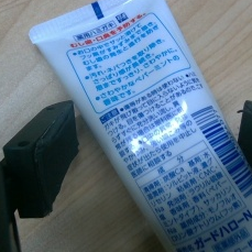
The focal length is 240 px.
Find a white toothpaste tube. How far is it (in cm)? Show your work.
Position in the image: (154, 120)
Endpoints: (114, 167), (219, 111)
Size in the image = √((219 − 114)² + (167 − 111)²) = 119 px
Real size ≈ 4.4 cm
Distance = focal length × real size / size in the image = 240 × 4.4 / 119 = 8.9 cm
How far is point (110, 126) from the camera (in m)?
0.09
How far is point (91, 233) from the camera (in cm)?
10.1
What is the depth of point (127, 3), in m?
0.11
